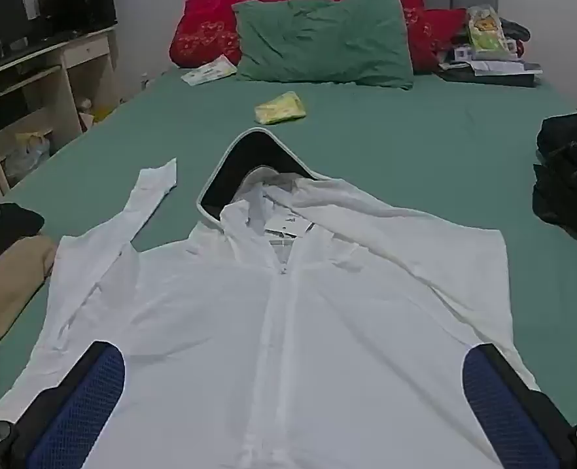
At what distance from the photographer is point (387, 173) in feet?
2.285

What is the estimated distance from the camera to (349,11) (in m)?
1.130

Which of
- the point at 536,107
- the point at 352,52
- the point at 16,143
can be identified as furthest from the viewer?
the point at 16,143

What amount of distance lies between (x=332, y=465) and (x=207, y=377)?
0.153 meters

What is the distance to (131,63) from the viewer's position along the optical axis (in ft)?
6.780

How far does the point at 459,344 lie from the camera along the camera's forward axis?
0.383m

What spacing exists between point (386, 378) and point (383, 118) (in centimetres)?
70.9

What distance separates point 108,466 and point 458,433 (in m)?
0.315

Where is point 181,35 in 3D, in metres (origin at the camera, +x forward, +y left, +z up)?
(1.481, 0.442, 0.816)

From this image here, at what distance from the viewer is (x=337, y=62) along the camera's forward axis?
1.170 meters

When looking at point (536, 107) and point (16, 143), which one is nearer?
point (536, 107)

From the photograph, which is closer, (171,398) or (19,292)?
(171,398)

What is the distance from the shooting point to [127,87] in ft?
7.097

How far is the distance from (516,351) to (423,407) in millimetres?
112

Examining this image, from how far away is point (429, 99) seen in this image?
102.8 cm

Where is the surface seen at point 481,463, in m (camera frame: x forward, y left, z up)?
(0.276, -0.164, -0.196)

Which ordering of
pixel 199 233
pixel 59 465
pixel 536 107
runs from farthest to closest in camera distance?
1. pixel 536 107
2. pixel 199 233
3. pixel 59 465

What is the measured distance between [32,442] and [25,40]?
7.586ft

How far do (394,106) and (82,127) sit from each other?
158.8cm

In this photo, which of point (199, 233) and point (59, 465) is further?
point (199, 233)

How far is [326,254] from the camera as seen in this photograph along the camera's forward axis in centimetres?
51.9

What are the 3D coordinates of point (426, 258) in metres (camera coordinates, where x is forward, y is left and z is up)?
(0.491, -0.175, -0.031)

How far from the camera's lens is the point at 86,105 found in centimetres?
198.4
